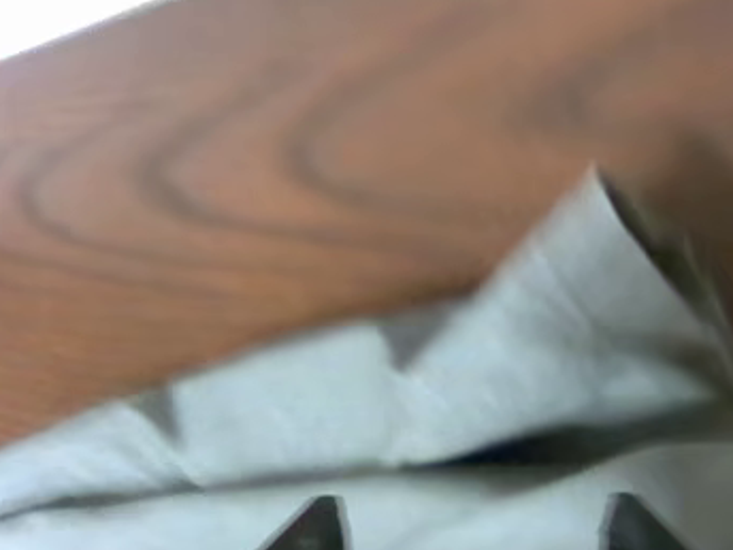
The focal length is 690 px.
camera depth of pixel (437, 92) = 236 millimetres
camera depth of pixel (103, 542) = 261 millimetres
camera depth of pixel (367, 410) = 203 millimetres
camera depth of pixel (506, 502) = 159 millimetres
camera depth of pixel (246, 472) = 234 millimetres
